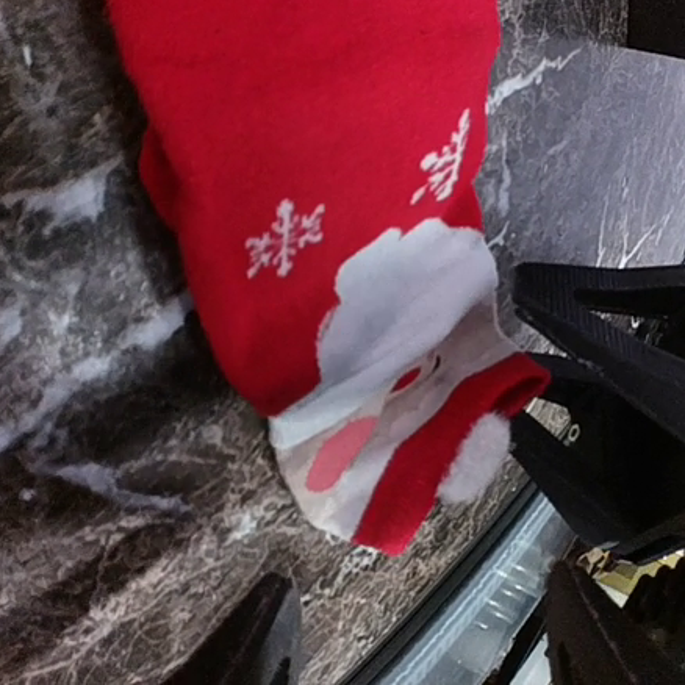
Operator: Which direction, up or down in its own view, must the hand go to point right at the red sock?
Robot: up
Operator: Need depth of the red sock from the camera. Answer in centimetres. Roughly is fine. Leave out the unit.
Robot: 7
